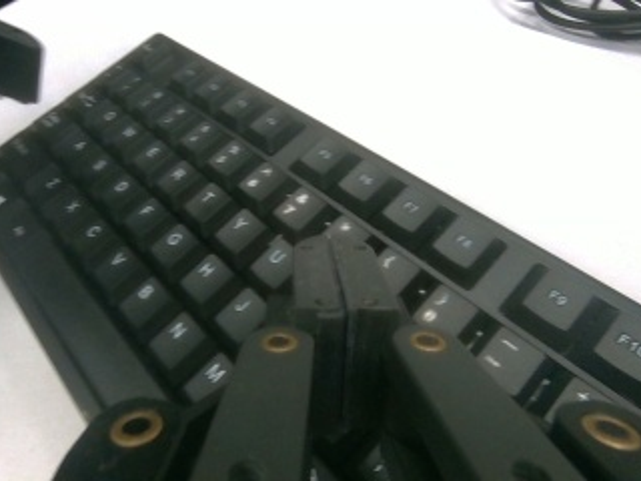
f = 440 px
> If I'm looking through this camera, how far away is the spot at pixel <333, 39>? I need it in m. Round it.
0.23
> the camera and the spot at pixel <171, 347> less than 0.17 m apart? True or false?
true
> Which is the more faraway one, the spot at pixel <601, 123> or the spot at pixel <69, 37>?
spot at pixel <69, 37>
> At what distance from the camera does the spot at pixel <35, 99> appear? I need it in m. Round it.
0.16
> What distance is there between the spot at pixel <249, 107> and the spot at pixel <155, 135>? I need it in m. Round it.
0.04
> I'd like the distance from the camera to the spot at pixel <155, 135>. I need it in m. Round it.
0.18
